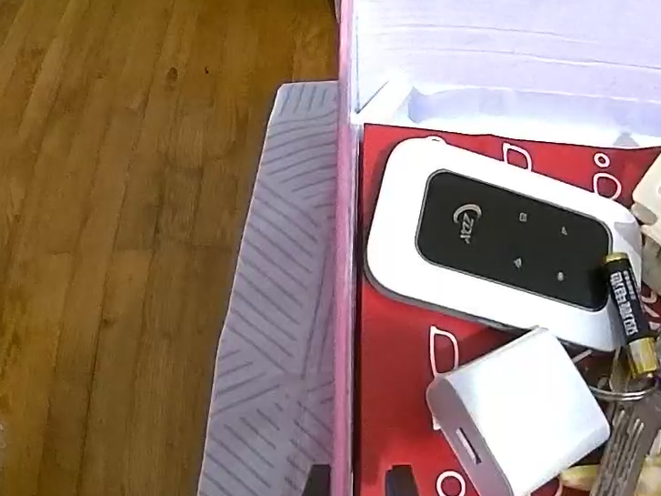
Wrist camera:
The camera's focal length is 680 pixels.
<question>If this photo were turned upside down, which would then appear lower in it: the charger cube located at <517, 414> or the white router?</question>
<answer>the white router</answer>
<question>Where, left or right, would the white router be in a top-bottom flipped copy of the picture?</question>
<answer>right</answer>
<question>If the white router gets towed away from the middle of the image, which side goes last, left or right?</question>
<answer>left</answer>
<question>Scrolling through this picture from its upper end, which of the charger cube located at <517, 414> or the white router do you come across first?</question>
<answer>the white router</answer>
